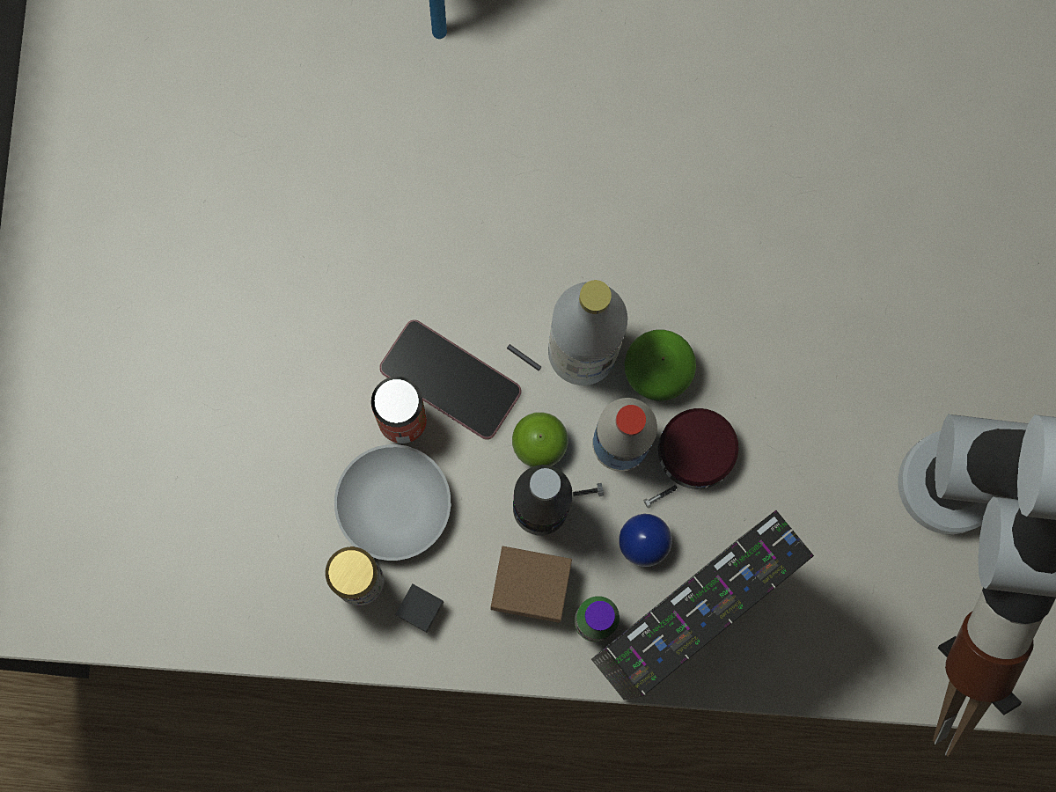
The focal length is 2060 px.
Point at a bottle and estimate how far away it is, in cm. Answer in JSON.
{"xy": [624, 434], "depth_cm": 208.3}
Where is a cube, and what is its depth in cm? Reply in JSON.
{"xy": [419, 608], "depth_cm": 218.5}
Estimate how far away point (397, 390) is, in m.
2.123
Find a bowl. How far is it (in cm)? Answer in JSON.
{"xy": [392, 502], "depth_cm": 223.5}
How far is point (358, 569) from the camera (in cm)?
209.4
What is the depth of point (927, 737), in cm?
295.9
